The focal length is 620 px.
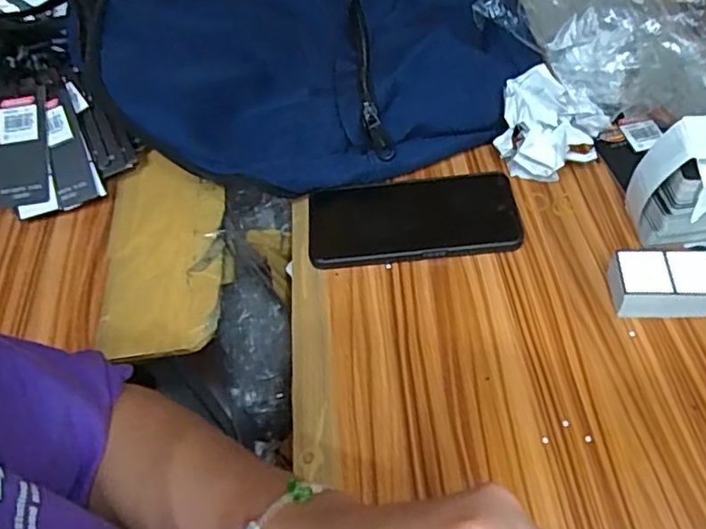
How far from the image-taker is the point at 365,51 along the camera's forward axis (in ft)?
1.89

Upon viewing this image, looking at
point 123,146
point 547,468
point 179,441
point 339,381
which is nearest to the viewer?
point 179,441

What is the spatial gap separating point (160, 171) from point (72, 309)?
149 millimetres

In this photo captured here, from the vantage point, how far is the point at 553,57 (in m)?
0.55

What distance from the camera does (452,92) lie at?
0.53m

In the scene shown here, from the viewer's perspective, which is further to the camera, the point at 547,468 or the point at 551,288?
the point at 551,288

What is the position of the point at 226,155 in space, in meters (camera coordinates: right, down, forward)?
(-0.108, -0.094, 0.527)

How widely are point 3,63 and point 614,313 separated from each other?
2.017 feet

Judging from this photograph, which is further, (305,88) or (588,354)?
(305,88)

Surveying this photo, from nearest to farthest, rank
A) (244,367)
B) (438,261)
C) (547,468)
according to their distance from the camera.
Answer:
(547,468)
(438,261)
(244,367)

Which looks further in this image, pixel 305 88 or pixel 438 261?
pixel 305 88

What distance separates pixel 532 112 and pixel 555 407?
0.24 metres

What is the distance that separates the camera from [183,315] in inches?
18.97

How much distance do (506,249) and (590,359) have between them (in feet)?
0.35

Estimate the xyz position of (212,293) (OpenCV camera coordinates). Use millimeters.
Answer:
(-110, 21, 494)

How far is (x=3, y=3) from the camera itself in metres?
0.65

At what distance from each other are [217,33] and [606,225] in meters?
0.42

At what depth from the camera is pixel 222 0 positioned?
0.65 meters

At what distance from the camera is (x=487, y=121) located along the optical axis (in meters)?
0.54

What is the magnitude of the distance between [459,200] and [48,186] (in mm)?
361

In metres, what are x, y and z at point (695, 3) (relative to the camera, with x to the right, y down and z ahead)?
(0.231, -0.175, 0.392)

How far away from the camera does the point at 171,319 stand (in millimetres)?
481

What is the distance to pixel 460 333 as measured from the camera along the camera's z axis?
0.45 m
